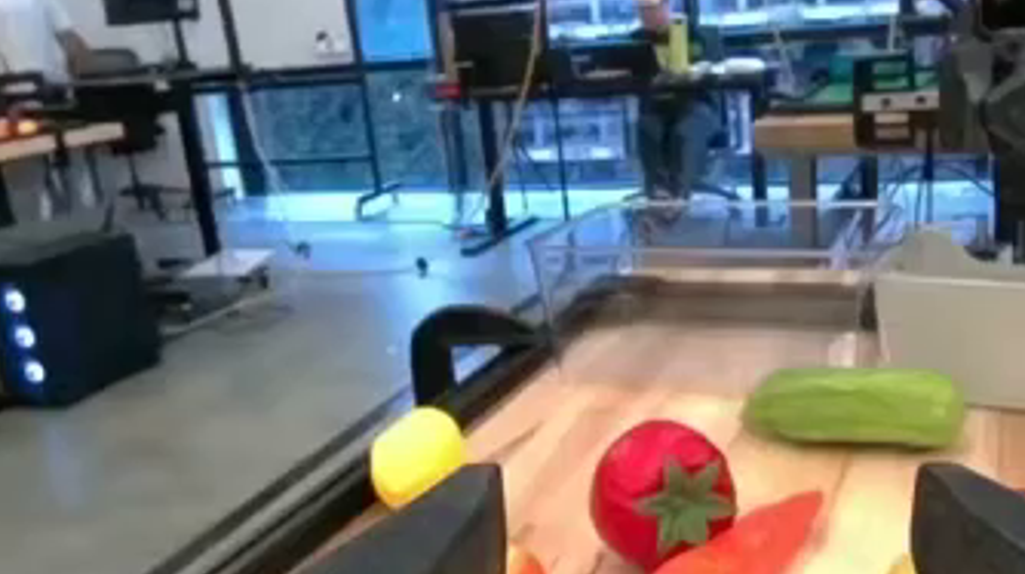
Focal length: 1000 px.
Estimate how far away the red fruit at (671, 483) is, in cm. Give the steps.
Actual size ≈ 6.2 cm
Edge pixels: (596, 521), (722, 458)
Apparent size = √((722 − 596)² + (521 − 458)²) = 141 px
Depth = focal length × actual size / apparent size = 1000 × 6.2 / 141 = 44.0 cm
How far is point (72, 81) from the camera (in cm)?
345.2
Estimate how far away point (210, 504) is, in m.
2.449
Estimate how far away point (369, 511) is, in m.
0.540
